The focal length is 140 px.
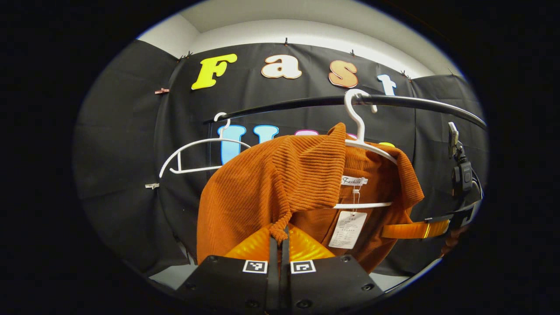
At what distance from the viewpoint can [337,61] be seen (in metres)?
0.64

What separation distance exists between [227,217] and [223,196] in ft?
0.10

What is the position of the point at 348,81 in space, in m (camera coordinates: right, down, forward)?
(0.424, -0.560, 0.659)

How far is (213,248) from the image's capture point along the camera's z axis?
12.3 centimetres

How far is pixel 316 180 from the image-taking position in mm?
131

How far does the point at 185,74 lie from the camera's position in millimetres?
630

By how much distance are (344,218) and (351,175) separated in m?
0.09

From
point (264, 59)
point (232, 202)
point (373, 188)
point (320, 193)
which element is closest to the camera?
point (320, 193)

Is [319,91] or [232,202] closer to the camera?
[232,202]

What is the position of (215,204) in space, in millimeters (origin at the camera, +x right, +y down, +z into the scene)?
(-78, 60, 150)

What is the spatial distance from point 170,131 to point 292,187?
0.95 metres

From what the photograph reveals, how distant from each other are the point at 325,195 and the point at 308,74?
829mm

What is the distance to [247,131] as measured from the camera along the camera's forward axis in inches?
28.36

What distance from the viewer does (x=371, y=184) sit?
0.671 feet

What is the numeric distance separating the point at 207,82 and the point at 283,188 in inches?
35.90

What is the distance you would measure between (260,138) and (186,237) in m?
1.05

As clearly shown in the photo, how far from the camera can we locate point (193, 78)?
25.36 inches

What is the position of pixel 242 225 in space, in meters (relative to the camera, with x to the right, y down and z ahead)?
(-0.044, 0.088, 0.144)

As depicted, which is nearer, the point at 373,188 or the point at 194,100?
the point at 373,188

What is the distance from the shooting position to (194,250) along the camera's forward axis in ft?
2.52

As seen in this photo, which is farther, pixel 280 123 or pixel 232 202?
pixel 280 123

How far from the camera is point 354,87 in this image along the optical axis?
2.163 ft

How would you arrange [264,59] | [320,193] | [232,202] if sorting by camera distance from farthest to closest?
[264,59] → [232,202] → [320,193]
